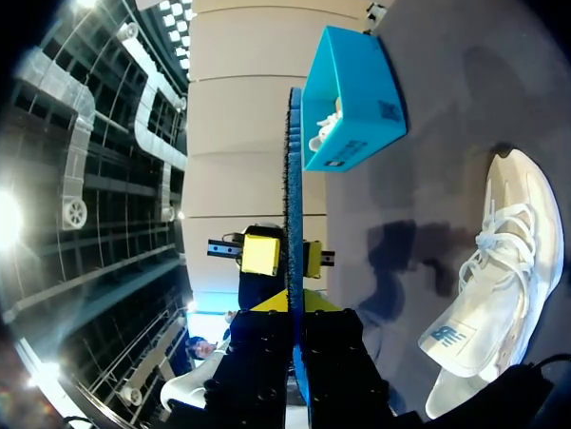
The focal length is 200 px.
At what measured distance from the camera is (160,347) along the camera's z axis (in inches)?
165.04

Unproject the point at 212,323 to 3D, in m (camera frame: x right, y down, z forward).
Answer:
(-0.688, 0.999, 1.557)

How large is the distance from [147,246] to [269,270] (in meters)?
6.866

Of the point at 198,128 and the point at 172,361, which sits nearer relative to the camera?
the point at 198,128

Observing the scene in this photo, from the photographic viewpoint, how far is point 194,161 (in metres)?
1.853

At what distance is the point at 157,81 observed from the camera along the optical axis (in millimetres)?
4036

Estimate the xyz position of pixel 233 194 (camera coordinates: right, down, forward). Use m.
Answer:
(-0.499, -0.190, 1.856)

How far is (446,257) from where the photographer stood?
231mm

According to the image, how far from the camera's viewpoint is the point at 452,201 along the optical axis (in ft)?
0.719

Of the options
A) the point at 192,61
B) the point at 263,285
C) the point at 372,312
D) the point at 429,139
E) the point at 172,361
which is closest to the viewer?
the point at 263,285

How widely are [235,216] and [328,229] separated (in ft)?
3.897

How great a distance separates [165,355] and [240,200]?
619.4cm

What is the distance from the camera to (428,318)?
9.84 inches

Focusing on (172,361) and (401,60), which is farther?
(172,361)

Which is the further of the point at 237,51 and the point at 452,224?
the point at 237,51

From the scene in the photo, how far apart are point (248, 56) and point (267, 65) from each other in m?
0.227

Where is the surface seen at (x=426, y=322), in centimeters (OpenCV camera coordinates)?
(24.7, 19.4, 25.1)

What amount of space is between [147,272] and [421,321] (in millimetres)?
6380

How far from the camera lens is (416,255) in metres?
0.306

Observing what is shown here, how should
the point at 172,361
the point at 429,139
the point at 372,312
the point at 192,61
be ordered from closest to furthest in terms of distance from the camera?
the point at 429,139, the point at 372,312, the point at 192,61, the point at 172,361

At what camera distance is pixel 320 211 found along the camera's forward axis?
190.9cm

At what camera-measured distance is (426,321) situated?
0.828 ft

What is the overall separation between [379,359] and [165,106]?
723.8 centimetres
